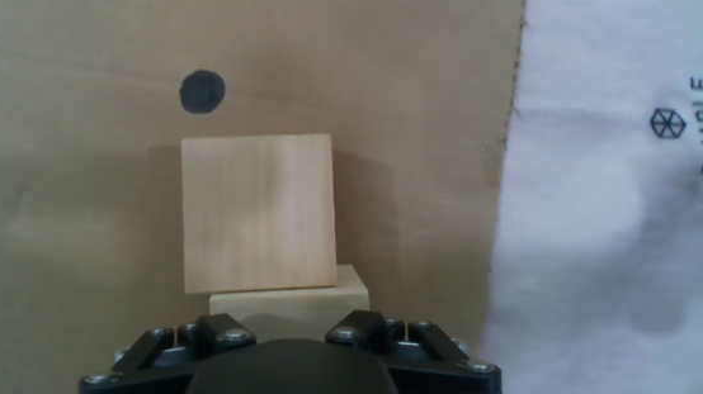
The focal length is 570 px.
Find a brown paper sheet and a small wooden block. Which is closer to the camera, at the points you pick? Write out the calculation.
Brown paper sheet: pixel (354, 32), depth ~ 29.0 cm
Small wooden block: pixel (255, 177), depth ~ 19.2 cm
Comparison: 19.2 < 29.0
Closer: small wooden block
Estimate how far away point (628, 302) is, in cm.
30.1
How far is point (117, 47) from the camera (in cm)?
28.1
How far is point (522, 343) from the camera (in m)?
0.295
